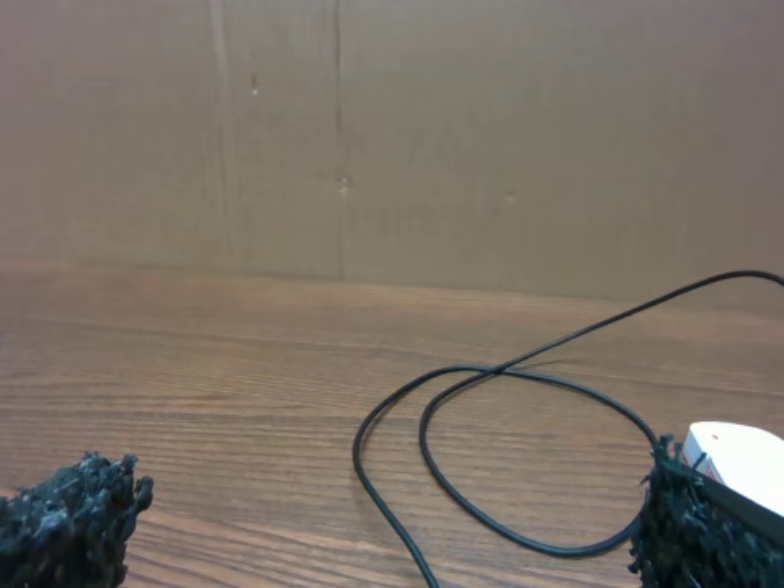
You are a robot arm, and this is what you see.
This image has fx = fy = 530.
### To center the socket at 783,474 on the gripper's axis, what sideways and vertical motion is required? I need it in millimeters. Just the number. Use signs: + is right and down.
(+208, +135)

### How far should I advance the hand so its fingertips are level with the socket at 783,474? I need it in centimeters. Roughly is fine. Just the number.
14

